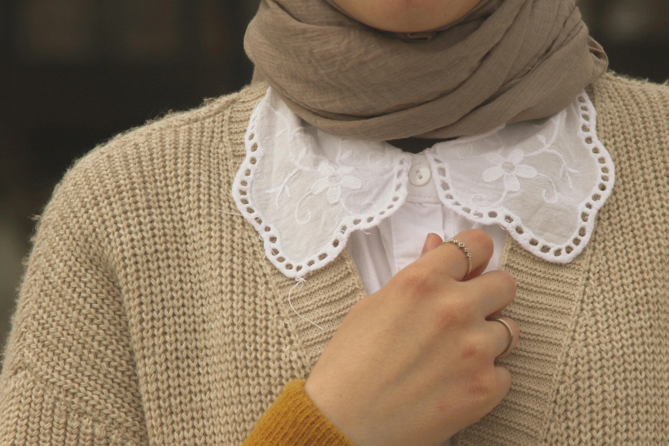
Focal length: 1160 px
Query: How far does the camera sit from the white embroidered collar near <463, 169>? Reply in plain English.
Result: 62.6cm, roughly.
